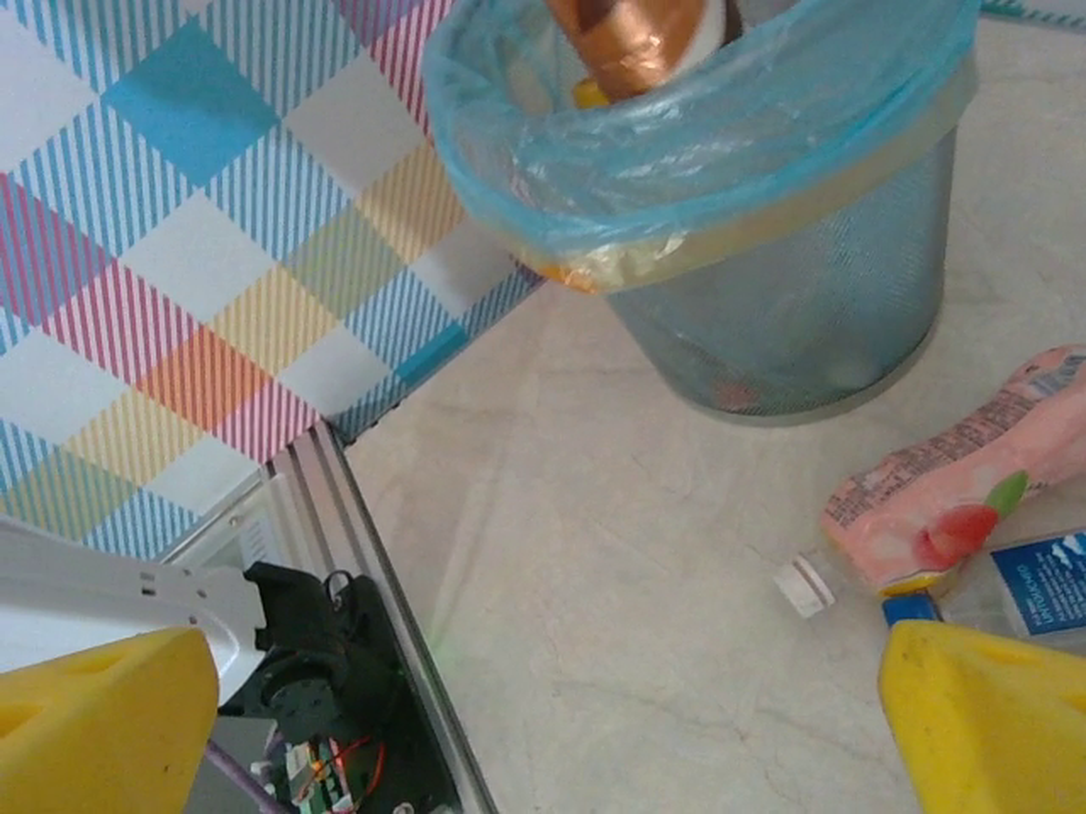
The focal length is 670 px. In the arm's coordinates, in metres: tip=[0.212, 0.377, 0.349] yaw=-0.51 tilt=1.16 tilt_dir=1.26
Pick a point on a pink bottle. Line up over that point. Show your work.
Pink bottle: at (903, 521)
Going straight down, the gripper lands: below the picture
Offset right in the picture ≈ 0.081 m
Offset up in the picture ≈ 0.132 m
Picture right, in the arm's axes = (cos(yaw), sin(yaw)) = (cos(-0.51), sin(-0.51)) = (0.873, -0.488)
Picture up, in the arm's axes = (-sin(yaw), cos(yaw)) = (0.488, 0.873)
Move = offset right × picture right + offset up × picture up = 0.081 × (0.873, -0.488) + 0.132 × (0.488, 0.873) = (0.135, 0.076) m
Goal = tip + move = (0.212, 0.377) + (0.135, 0.076) = (0.347, 0.453) m
Distance to move = √(0.135² + 0.076²) = 0.155 m
Already lined up (within 0.02 m)? 0.155 ≥ 0.02, so no
